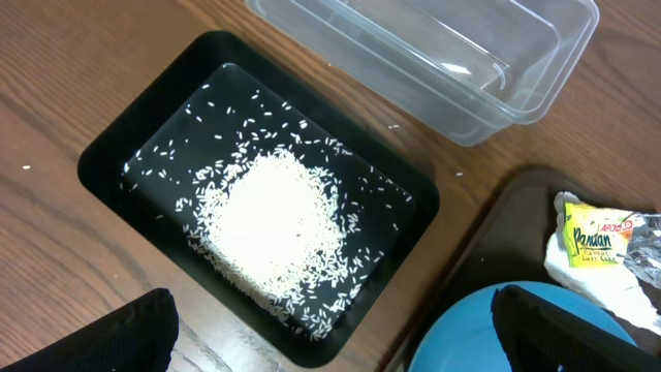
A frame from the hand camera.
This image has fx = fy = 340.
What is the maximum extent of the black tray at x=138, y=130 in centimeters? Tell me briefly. At full length, the black tray at x=138, y=130 measures close to 28.0 centimetres.
